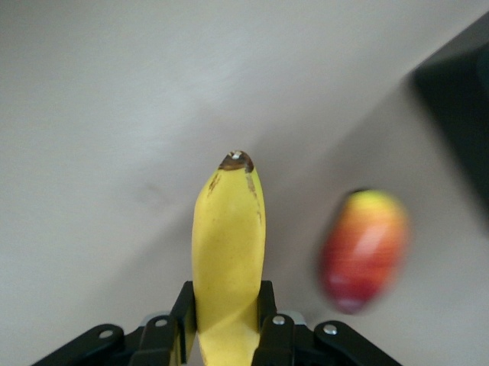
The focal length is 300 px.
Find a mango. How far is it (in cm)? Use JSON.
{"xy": [363, 249], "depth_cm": 26.4}
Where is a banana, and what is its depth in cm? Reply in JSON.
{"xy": [228, 245], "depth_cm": 14.1}
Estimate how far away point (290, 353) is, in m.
0.092
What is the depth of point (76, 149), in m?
0.268
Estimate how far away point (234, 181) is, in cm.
14.3
